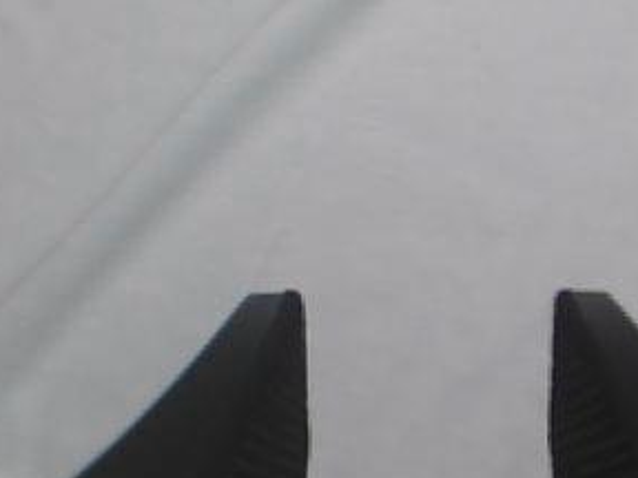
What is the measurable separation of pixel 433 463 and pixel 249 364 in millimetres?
246

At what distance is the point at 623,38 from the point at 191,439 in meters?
0.285

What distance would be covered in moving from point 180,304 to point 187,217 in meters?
0.028

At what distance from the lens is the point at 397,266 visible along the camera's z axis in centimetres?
35.1

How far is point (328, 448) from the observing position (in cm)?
34.9

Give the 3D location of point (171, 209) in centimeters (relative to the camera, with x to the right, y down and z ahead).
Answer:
(-5.0, -1.0, 37.7)

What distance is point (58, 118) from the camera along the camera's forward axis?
397mm

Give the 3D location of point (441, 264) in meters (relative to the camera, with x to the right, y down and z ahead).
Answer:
(0.039, 0.008, 0.347)

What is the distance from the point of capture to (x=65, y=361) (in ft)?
1.246

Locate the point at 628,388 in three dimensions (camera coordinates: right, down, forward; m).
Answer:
(0.027, 0.013, 0.095)

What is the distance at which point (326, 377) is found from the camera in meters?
0.352

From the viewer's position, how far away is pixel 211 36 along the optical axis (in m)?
0.385

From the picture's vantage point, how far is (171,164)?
380mm

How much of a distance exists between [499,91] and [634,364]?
0.854 ft

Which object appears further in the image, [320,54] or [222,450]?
[320,54]

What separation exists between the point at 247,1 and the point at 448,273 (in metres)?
0.121

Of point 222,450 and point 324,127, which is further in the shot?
point 324,127

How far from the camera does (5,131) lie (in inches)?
15.82

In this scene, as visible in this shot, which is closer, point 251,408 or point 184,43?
point 251,408

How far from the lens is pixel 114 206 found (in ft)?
1.260

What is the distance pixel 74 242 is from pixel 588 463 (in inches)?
11.95
